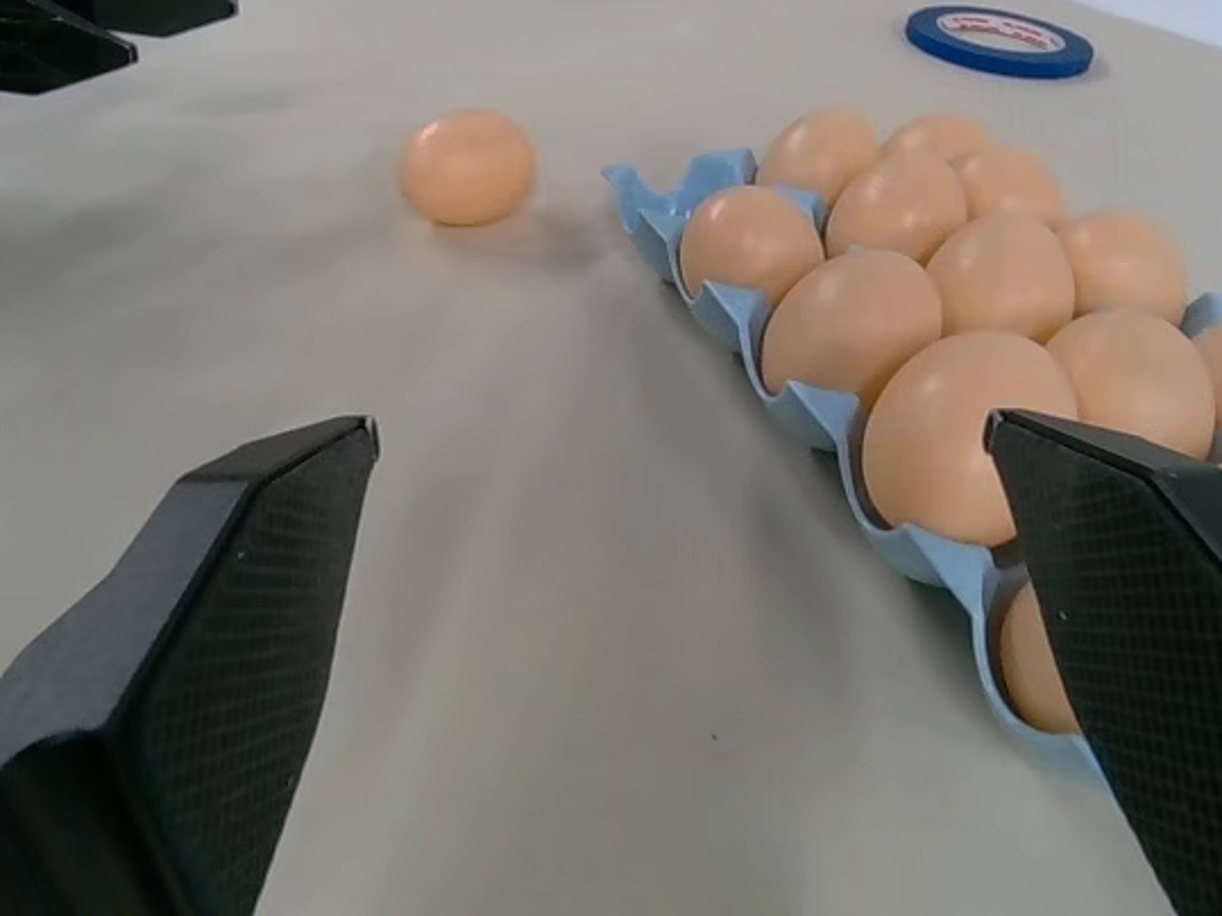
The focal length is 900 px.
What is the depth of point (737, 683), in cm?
18.5
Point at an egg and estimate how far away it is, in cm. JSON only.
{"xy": [930, 475], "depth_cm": 19.1}
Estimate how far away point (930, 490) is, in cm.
19.0
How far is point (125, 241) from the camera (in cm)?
30.8
